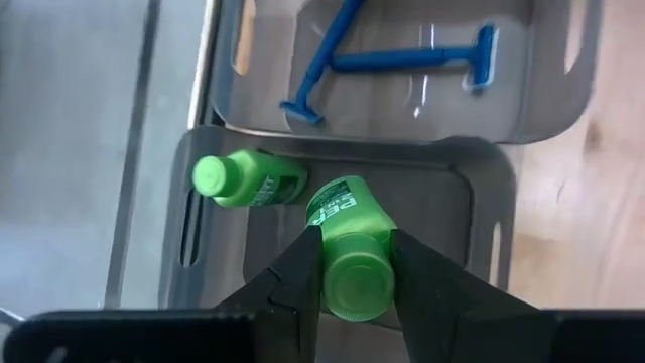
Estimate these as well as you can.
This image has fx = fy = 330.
between the dark bin at (482, 237) and the small green bottle at (348, 237) which is further from camera
Use a full sentence.
Between the dark bin at (482, 237) and the small green bottle at (348, 237), the more distant from the lens is the dark bin.
Can you tell how far the spot at pixel (266, 226) is from the camera? Use a full sentence.
Along the camera's viewing axis, the spot at pixel (266, 226) is 0.269m out.
Guess how far the spot at pixel (399, 281) is from the lens. Use a full sentence.
The spot at pixel (399, 281) lies at roughly 0.090m from the camera.
which is deeper the spot at pixel (504, 113) or the spot at pixel (1, 101)
Use a full sentence.
As for the spot at pixel (504, 113) and the spot at pixel (1, 101), the farther away is the spot at pixel (1, 101).
What depth would a depth sensor at the camera report for the spot at pixel (254, 86)? Use a full sentence.
Looking through the camera, the spot at pixel (254, 86) is about 0.277m away.
How far from the camera would you say the spot at pixel (255, 35) is? Use a full sentence.
The distance from the camera to the spot at pixel (255, 35) comes out to 0.279m.
How far from the camera would you say the spot at pixel (108, 239) is? Use a full sentence.
From where the picture was taken, the spot at pixel (108, 239) is about 1.496m away.
